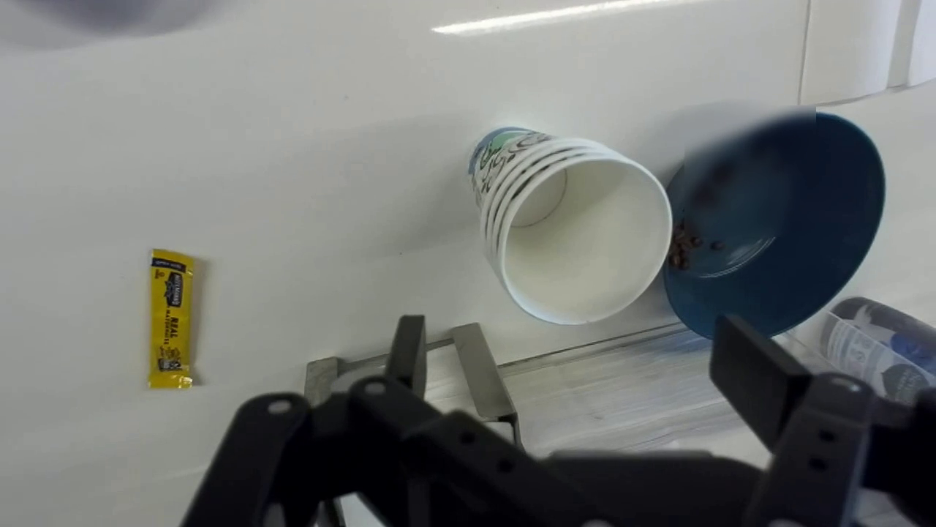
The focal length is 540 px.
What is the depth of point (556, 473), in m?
0.082
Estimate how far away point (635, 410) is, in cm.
40.8
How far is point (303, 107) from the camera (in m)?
0.337
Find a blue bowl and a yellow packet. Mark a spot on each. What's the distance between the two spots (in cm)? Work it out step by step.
Blue bowl: pixel (823, 249), depth ≈ 42.4 cm
Yellow packet: pixel (172, 319), depth ≈ 37.0 cm
Gap across the image ≈ 48.6 cm
Depth gap = 42.4 − 37.0 = 5.4 cm
Distance = √(gap across the image² + depth gap²) = √(48.6² + 5.4²) = 48.9 cm
